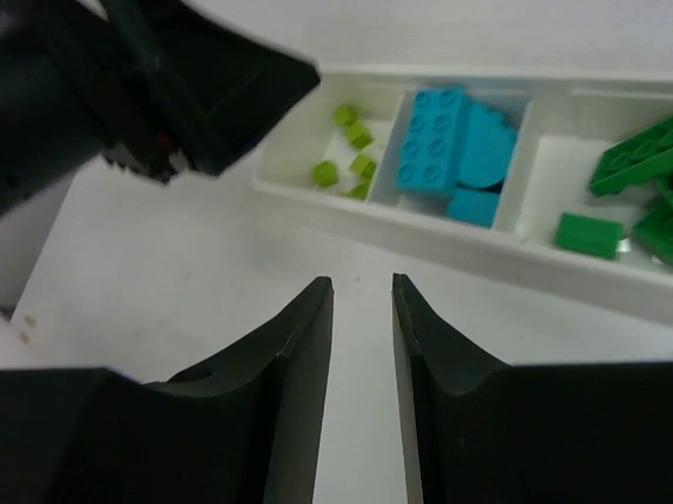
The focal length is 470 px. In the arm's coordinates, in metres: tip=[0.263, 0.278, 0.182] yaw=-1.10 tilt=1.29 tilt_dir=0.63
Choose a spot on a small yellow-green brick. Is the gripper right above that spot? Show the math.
Small yellow-green brick: pixel (324, 172)
Spot straight below the gripper: (500, 342)
Error right in the image ≈ -0.118 m
Error up in the image ≈ 0.137 m
Image right, in the arm's axes = (cos(yaw), sin(yaw)) = (cos(-1.10), sin(-1.10)) = (0.454, -0.891)
Image up, in the arm's axes = (-sin(yaw), cos(yaw)) = (0.891, 0.454)
Move = error right * image right + error up * image up = -0.118 * (0.454, -0.891) + 0.137 * (0.891, 0.454) = (0.068, 0.167) m
Goal = tip + move = (0.263, 0.278) + (0.068, 0.167) = (0.331, 0.445) m
Length of the move = sqrt(0.068^2 + 0.167^2) = 0.180 m
Lined up (within 0.02 m)? 0.180 >= 0.02, so no
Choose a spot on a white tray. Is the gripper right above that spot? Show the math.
White tray: pixel (570, 119)
Spot straight below the gripper: (500, 342)
Error right in the image ≈ 0.063 m
Error up in the image ≈ 0.119 m
Image right, in the arm's axes = (cos(yaw), sin(yaw)) = (cos(-1.10), sin(-1.10)) = (0.454, -0.891)
Image up, in the arm's axes = (-sin(yaw), cos(yaw)) = (0.891, 0.454)
Move = error right * image right + error up * image up = 0.063 * (0.454, -0.891) + 0.119 * (0.891, 0.454) = (0.135, -0.002) m
Goal = tip + move = (0.263, 0.278) + (0.135, -0.002) = (0.398, 0.276) m
Length of the move = sqrt(0.135^2 + (-0.002)^2) = 0.135 m
Lined up (within 0.02 m)? 0.135 >= 0.02, so no
